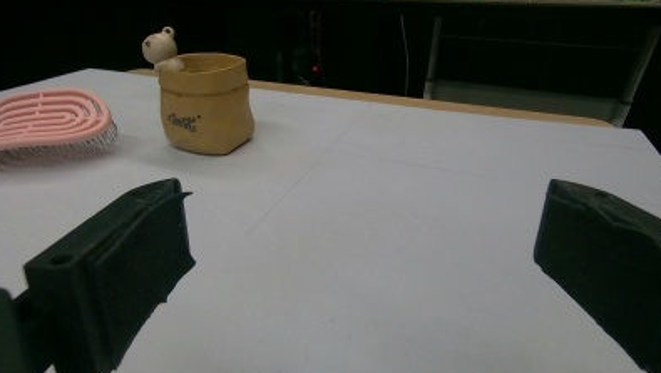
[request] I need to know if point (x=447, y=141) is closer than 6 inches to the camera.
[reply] no
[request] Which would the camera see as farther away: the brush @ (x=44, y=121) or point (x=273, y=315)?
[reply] brush @ (x=44, y=121)
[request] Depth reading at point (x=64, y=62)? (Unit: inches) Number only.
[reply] 49.1
